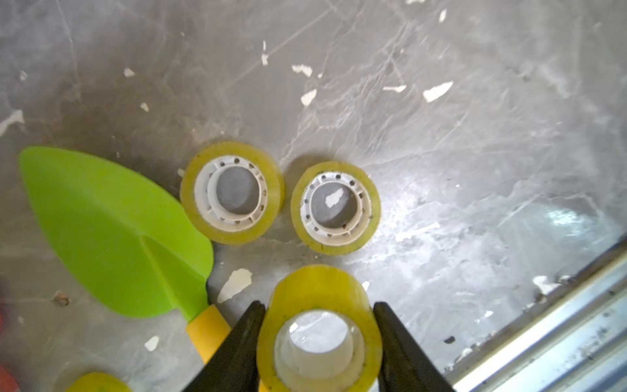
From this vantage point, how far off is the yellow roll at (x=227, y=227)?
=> 4.4 in.
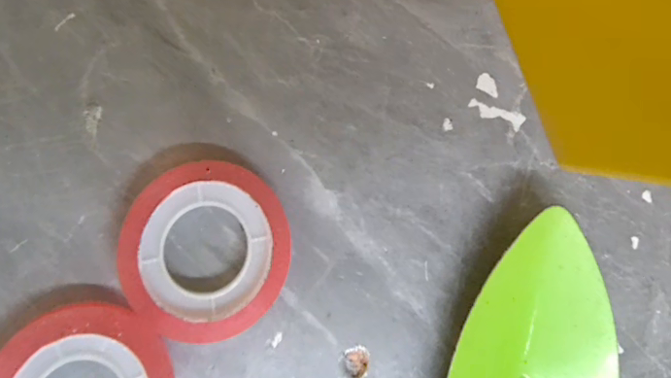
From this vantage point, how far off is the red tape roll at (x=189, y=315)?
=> 7.9 in.
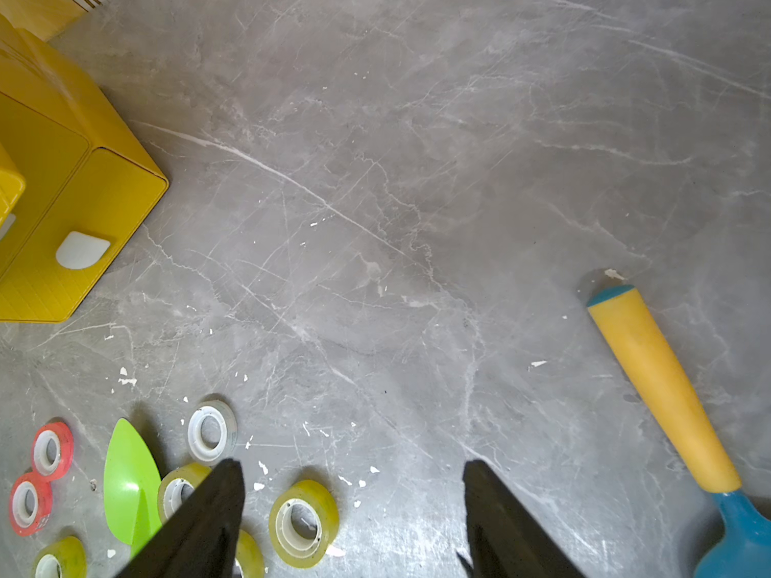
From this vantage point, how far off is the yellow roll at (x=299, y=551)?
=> 9.5 in.
